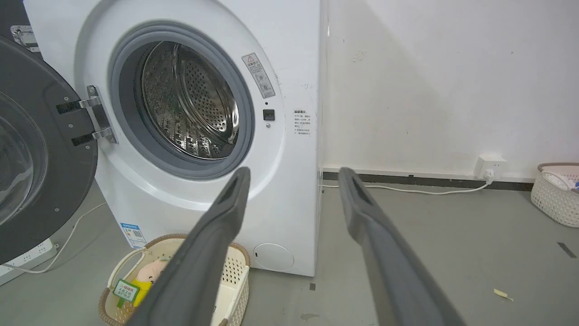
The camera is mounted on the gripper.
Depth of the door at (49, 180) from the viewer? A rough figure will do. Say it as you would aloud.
Forty-four centimetres.
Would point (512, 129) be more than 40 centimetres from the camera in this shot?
Yes.
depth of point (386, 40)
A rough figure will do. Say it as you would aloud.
Seventy-six centimetres.
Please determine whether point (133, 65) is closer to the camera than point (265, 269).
Yes.
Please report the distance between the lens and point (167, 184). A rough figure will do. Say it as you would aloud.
Fifty-seven centimetres.
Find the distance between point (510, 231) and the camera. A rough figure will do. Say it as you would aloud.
Seventy-three centimetres.
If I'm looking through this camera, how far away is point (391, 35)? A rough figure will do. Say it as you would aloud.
Seventy-five centimetres.
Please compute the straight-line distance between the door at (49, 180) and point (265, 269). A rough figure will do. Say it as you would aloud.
Fifty-five centimetres.
